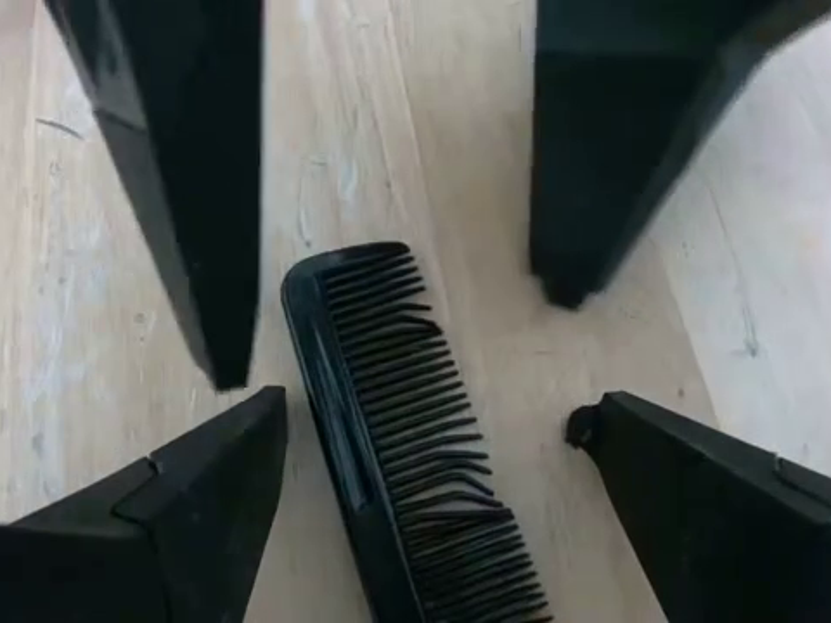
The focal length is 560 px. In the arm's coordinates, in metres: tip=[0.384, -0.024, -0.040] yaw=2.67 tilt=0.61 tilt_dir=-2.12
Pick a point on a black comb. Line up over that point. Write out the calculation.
Black comb: pixel (400, 431)
Where the gripper would land: (439, 409)
Error right in the picture ~ -0.008 m
Error up in the picture ~ -0.005 m
Picture right, in the arm's axes = (cos(yaw), sin(yaw)) = (cos(2.67), sin(2.67)) = (-0.891, 0.454)
Picture up, in the arm's axes = (-sin(yaw), cos(yaw)) = (-0.454, -0.891)
Move = error right * picture right + error up * picture up = -0.008 * (-0.891, 0.454) + (-0.005) * (-0.454, -0.891) = (0.009, 0.001) m
Target = tip + move = (0.384, -0.024) + (0.009, 0.001) = (0.393, -0.023) m
Distance to move = sqrt(0.009**2 + 0.001**2) = 0.009 m
Already lined up (within 0.02 m)? 0.009 < 0.02, so yes
